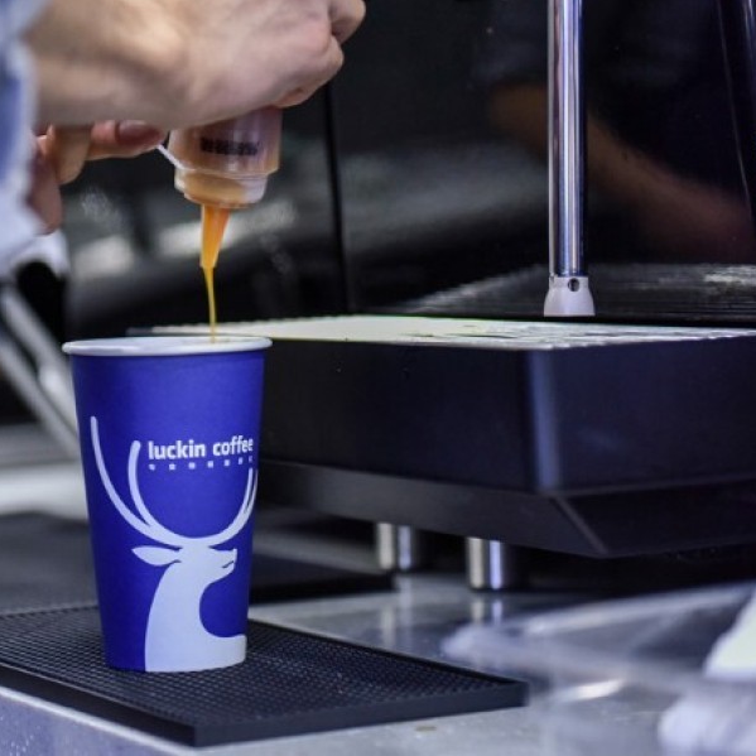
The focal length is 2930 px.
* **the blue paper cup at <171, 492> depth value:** 1.182 m.
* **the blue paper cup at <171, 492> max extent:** 0.136 m.
